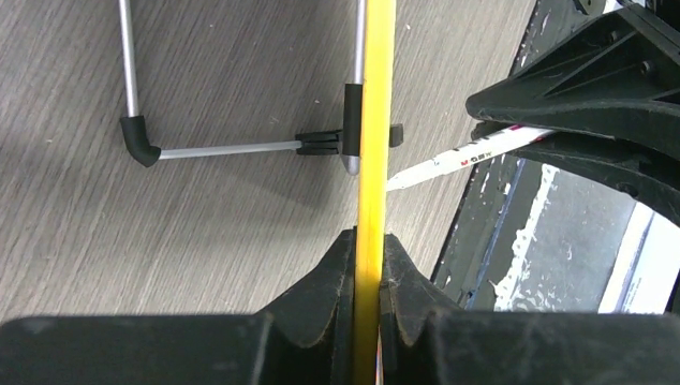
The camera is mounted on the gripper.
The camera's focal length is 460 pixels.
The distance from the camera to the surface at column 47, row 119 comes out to 216 mm.
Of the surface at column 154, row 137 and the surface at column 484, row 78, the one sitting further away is the surface at column 484, row 78.
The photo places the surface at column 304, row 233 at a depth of 311 mm.
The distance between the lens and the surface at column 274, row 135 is 285 mm.
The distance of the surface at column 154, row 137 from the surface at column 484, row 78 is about 276 mm.
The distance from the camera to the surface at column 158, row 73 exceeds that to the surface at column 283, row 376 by 201 mm.
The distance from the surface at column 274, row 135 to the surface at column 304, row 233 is 69 mm.
